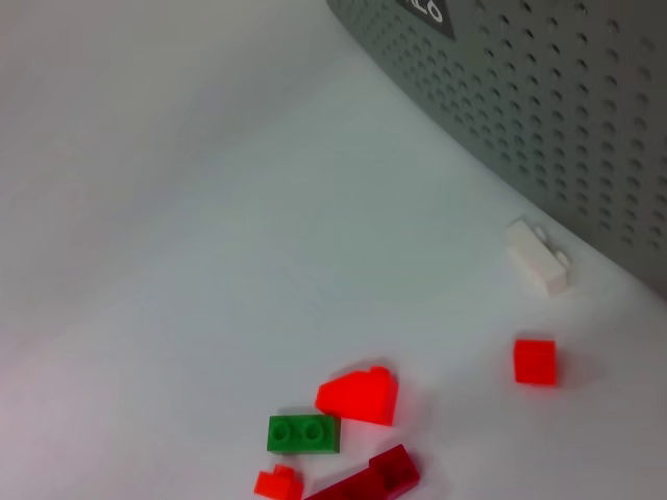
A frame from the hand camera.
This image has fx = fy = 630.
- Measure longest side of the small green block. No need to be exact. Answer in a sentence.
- At full length, the small green block measures close to 33 mm.
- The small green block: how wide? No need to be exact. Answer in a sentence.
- The small green block has a width of 16 mm.
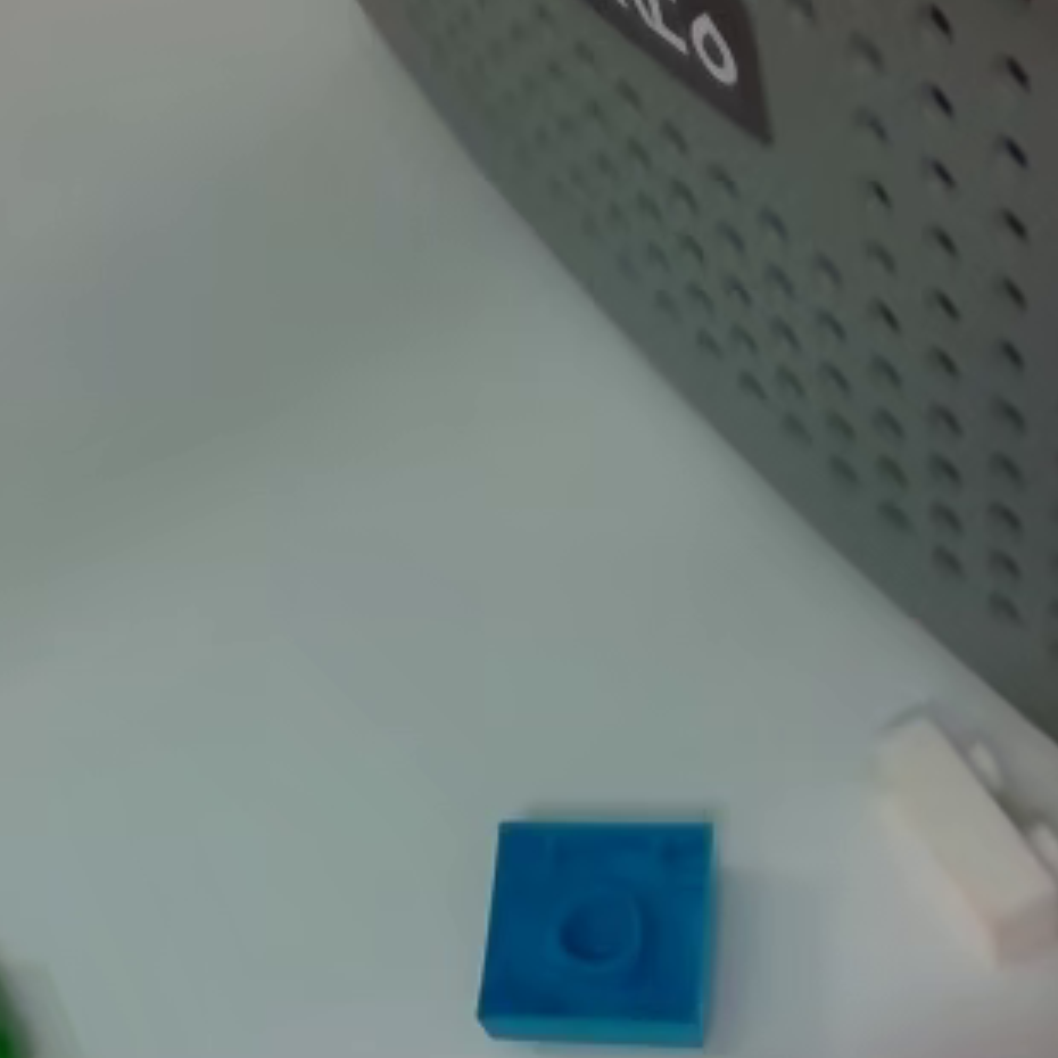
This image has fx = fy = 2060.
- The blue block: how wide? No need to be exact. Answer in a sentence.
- The blue block has a width of 32 mm.
